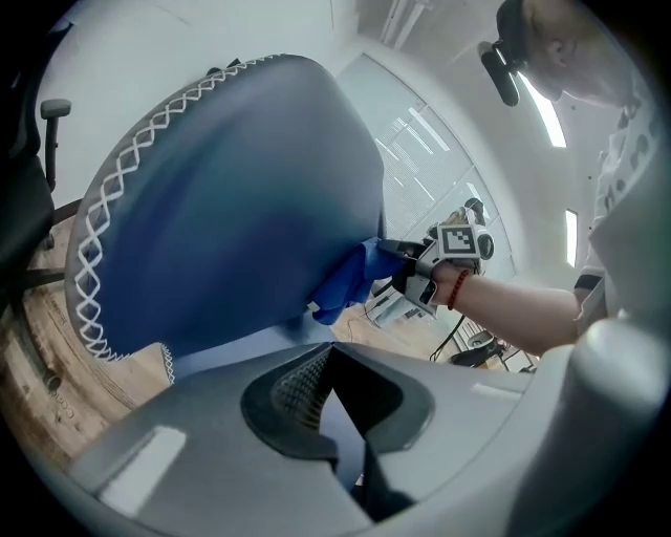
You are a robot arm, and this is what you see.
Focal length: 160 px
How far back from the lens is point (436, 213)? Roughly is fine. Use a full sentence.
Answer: From the viewpoint of this photo, point (436, 213) is 2.1 metres away.
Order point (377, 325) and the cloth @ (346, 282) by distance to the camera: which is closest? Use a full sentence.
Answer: Of point (377, 325) and the cloth @ (346, 282), the one in front from the camera's view is the cloth @ (346, 282).
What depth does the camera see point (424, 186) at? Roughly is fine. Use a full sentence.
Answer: The distance between the camera and point (424, 186) comes out to 2.0 metres.
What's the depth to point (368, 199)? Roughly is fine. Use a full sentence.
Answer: Along the camera's viewing axis, point (368, 199) is 0.3 metres out.
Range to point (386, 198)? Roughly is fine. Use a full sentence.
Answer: The distance from the camera to point (386, 198) is 2.1 metres.
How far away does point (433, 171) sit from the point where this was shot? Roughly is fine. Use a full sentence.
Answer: The image puts point (433, 171) at a depth of 1.9 metres.
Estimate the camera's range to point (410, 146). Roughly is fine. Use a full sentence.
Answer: The camera is separated from point (410, 146) by 1.7 metres.
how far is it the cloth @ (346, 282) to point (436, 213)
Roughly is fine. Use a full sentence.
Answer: From the cloth @ (346, 282) to point (436, 213) it is 2.5 metres.
